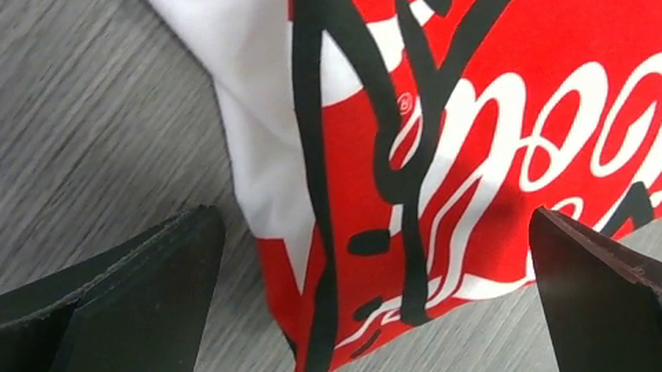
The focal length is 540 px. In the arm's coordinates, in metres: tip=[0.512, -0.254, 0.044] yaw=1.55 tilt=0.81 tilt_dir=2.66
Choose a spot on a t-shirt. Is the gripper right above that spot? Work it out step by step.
T-shirt: pixel (464, 24)
Going straight down, the gripper lands at: (373, 215)
Error right in the image ≈ 0.019 m
Error up in the image ≈ 0.051 m
Image right, in the arm's axes = (cos(yaw), sin(yaw)) = (cos(1.55), sin(1.55)) = (0.021, 1.000)
Image up, in the arm's axes = (-sin(yaw), cos(yaw)) = (-1.000, 0.021)
Move = error right * image right + error up * image up = 0.019 * (0.021, 1.000) + 0.051 * (-1.000, 0.021) = (-0.051, 0.020) m
Goal = tip + move = (0.512, -0.254) + (-0.051, 0.020) = (0.461, -0.234) m
Distance to move = sqrt((-0.051)^2 + 0.020^2) = 0.055 m
Lined up (within 0.02 m)? 0.055 >= 0.02, so no
